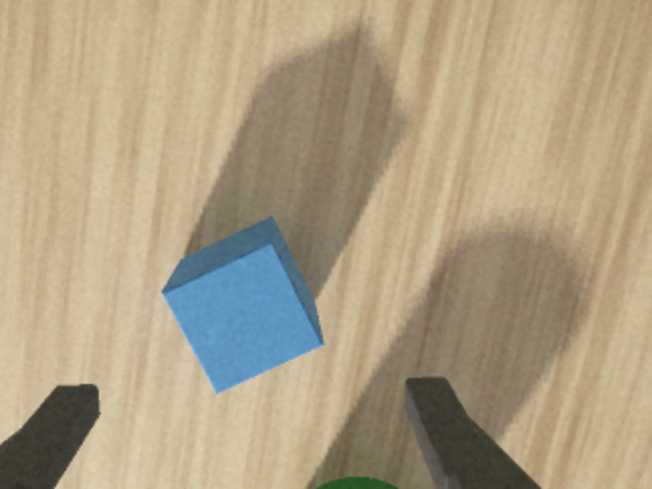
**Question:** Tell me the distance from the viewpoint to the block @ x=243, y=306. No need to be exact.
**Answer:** 6 inches or so.

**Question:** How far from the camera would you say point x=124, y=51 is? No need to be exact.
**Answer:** Around 7 inches.

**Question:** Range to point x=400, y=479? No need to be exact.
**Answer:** 9 inches from the camera.

